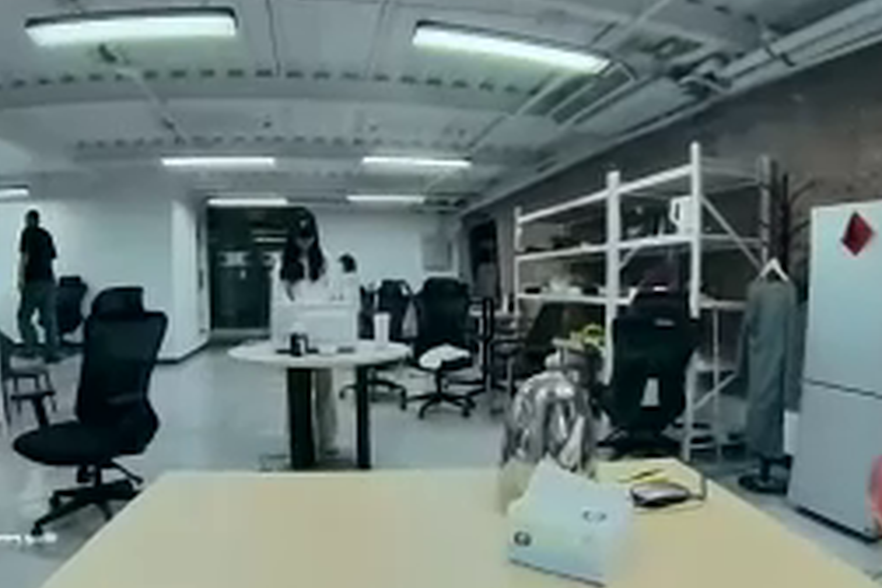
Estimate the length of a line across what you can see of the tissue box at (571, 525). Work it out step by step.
Physical size ≈ 13.3 cm
Opposite edges: (513, 506), (623, 542)
Size in pixels = sqrt((623 - 513)^2 + (542 - 506)^2) = 116 px
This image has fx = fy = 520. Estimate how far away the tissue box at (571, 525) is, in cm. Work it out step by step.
Distance = focal length * physical size / size in pixels = 520 * 13.3 / 116 = 59.6 cm
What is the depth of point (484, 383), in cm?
474.8
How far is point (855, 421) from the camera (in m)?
1.958
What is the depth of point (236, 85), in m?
3.812
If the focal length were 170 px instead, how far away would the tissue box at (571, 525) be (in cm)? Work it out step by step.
Distance = focal length * physical size / size in pixels = 170 * 13.3 / 116 = 19.5 cm
